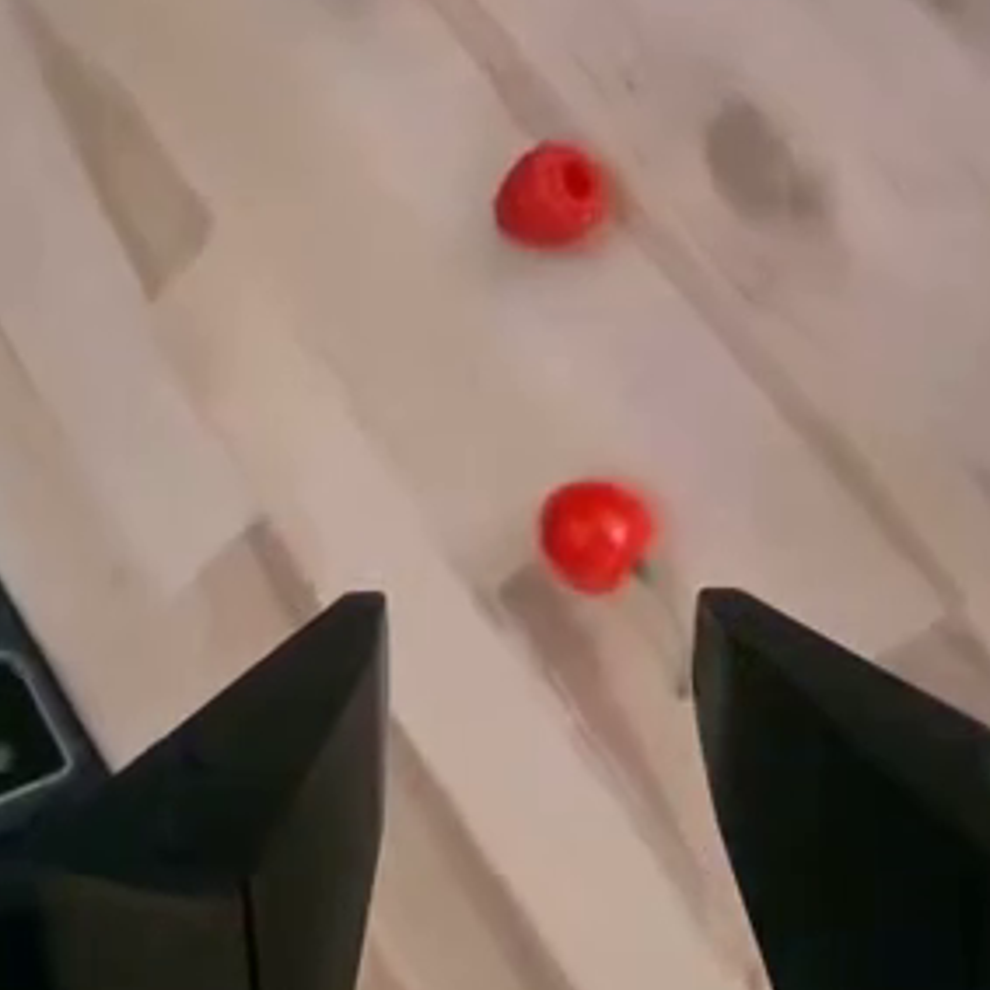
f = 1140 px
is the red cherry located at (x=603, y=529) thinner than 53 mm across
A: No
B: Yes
B
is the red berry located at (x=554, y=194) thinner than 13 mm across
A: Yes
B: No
B
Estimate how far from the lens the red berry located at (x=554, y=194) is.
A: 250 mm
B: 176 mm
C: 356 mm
A
